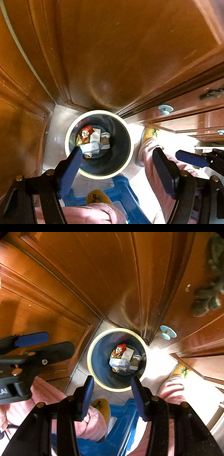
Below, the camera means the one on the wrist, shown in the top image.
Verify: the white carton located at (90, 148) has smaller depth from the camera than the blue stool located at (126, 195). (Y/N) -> N
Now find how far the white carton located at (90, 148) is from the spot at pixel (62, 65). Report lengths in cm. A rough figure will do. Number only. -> 44
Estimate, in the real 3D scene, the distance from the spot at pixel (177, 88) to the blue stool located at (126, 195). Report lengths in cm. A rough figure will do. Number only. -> 48
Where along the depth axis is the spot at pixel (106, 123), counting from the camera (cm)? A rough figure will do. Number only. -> 52
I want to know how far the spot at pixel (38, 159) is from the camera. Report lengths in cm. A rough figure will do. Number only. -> 39
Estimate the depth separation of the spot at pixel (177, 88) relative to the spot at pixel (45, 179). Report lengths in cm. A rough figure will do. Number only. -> 11
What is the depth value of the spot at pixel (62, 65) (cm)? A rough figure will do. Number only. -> 20
